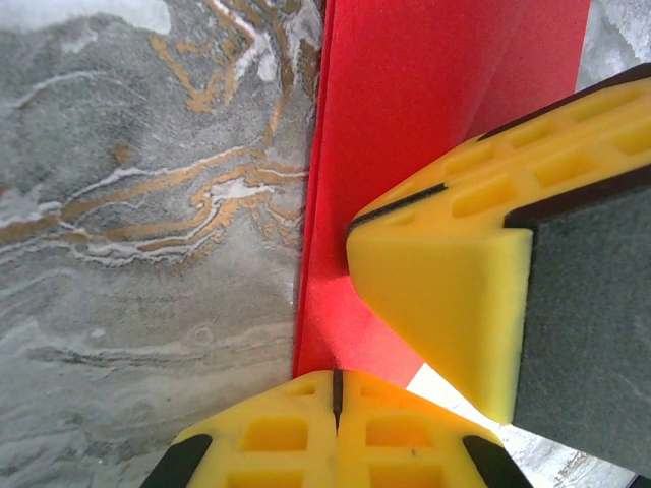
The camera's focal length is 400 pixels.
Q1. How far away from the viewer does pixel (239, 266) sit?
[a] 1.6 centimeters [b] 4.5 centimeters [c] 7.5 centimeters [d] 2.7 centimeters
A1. c

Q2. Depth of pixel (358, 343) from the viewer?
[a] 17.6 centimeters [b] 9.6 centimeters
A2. b

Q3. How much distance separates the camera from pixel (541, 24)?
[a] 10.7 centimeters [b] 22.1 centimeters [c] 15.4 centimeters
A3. a

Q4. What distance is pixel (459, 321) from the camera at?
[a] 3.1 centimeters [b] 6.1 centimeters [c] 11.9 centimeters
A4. b

